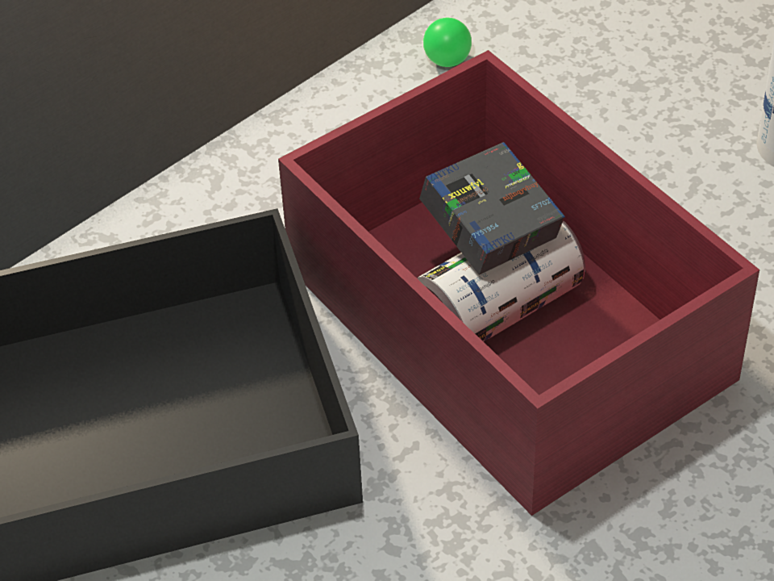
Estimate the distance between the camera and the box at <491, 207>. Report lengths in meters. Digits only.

1.31

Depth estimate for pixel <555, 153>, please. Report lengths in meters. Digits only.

1.38

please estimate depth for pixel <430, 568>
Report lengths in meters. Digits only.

1.22

